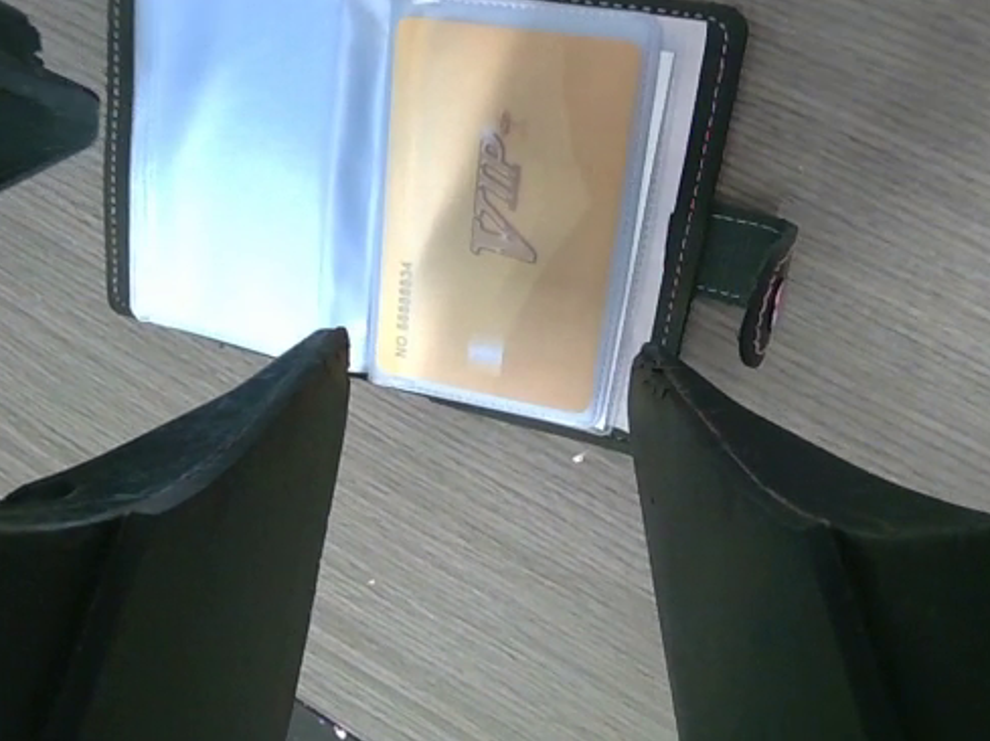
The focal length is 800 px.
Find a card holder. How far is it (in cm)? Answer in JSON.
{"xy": [452, 167], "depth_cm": 18.0}
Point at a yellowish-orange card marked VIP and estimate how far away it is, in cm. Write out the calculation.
Position in the image: (511, 120)
Edge pixels: (479, 391), (521, 29)
Span in pixels = sqrt((521 - 479)^2 + (391 - 29)^2) = 364 px
Actual span: about 8.5 cm
Distance from the camera = focal length * actual span / span in pixels = 800 * 8.5 / 364 = 18.7 cm
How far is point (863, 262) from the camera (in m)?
0.166
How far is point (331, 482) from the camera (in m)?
0.138
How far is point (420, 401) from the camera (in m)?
0.208
